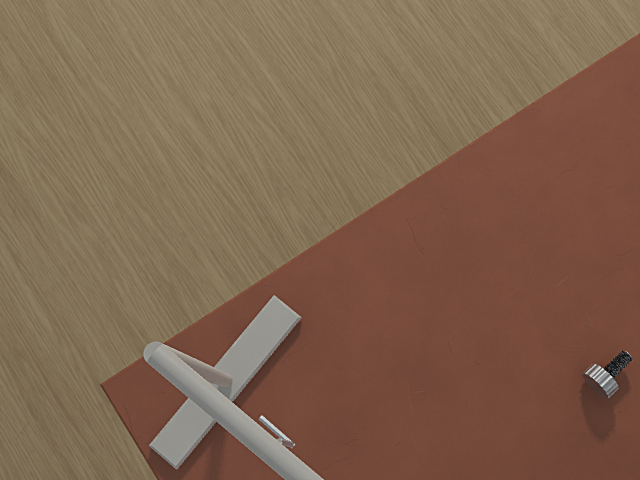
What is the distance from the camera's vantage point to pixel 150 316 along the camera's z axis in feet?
4.447

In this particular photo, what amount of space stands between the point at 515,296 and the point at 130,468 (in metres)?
0.792

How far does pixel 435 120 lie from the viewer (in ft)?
4.667

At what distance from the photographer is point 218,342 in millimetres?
727

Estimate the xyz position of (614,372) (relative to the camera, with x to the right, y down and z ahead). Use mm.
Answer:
(242, 109, 705)

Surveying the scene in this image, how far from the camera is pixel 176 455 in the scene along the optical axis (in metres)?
0.697

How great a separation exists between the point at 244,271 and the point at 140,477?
1.158 feet

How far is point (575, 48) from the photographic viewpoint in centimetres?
144.9

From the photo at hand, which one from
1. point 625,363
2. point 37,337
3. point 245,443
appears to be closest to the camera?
point 245,443

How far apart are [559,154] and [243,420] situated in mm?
475

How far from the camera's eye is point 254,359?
2.337 feet

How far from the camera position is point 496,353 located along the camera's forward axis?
726mm

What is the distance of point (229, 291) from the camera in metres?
1.364

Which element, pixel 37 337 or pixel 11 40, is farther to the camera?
pixel 11 40

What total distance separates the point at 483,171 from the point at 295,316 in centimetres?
21.1

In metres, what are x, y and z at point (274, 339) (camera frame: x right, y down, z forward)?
(-0.038, 0.083, 0.716)

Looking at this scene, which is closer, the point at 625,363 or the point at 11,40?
the point at 625,363

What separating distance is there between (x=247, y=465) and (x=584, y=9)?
42.58 inches

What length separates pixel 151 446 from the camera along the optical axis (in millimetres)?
699

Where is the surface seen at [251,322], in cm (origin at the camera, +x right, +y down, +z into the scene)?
(-5.8, 6.9, 72.0)

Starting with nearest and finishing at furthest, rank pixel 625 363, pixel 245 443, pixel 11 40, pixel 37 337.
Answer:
pixel 245 443, pixel 625 363, pixel 37 337, pixel 11 40

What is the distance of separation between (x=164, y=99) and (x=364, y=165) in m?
0.351
